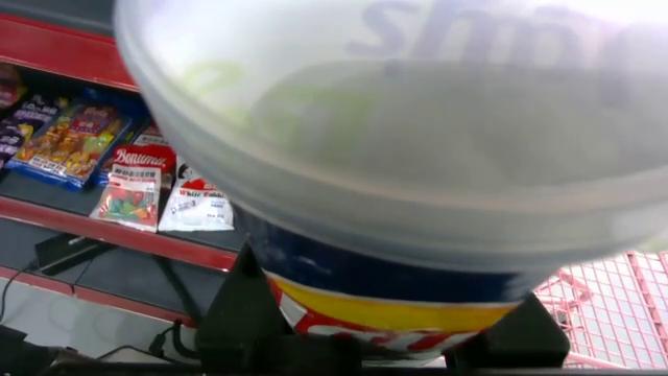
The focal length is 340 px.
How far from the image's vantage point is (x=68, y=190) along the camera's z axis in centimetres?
66.5

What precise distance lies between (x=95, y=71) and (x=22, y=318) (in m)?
1.076

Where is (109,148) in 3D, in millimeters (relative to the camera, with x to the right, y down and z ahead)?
(-454, -84, 699)

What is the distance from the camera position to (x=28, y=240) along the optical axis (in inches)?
38.97

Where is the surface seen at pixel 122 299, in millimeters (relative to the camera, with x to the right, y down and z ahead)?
(-591, 310, 971)

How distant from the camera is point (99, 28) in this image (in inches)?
11.38

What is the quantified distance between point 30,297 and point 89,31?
1078 millimetres

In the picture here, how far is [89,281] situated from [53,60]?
0.912 meters

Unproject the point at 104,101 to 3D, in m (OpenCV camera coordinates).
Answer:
(-0.502, -0.196, 0.757)

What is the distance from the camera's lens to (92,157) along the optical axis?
2.244 feet

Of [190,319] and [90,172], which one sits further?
[190,319]

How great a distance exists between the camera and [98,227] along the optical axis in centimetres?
64.6

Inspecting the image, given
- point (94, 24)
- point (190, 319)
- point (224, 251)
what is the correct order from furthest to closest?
point (190, 319) → point (224, 251) → point (94, 24)

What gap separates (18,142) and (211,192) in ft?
1.378

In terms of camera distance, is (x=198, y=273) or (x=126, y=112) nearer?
(x=126, y=112)

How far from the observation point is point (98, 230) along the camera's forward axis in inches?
25.65

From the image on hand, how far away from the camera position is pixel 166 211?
64.6 centimetres

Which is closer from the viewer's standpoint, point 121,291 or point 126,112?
point 126,112

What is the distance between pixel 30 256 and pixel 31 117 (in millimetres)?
465

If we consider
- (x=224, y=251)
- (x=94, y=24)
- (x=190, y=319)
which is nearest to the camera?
(x=94, y=24)

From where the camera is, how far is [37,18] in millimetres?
292

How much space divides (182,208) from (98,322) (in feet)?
2.040

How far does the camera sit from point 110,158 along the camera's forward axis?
2.283ft
